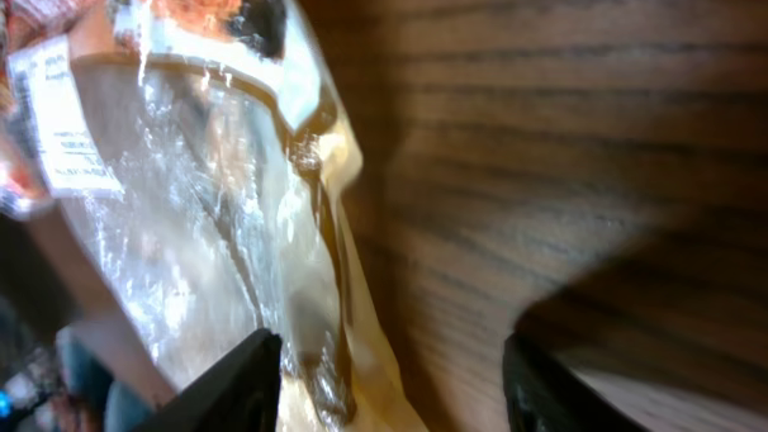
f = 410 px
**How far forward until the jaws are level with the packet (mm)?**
45mm

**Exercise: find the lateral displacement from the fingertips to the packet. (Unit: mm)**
62mm left

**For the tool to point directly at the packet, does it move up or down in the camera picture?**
Up

